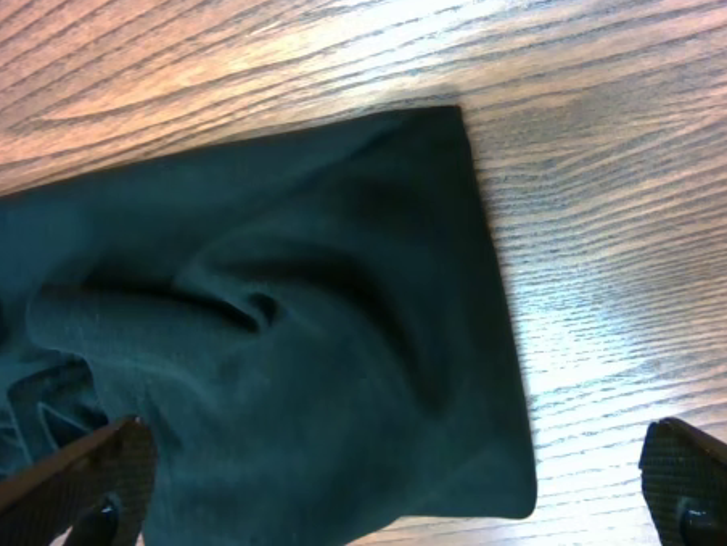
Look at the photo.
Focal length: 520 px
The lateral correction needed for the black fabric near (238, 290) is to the left.
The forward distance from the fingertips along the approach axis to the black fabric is 0.114 metres.
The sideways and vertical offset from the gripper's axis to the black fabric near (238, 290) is 0.065 metres left and 0.030 metres down.
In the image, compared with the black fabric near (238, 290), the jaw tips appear lower.
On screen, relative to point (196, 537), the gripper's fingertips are higher.
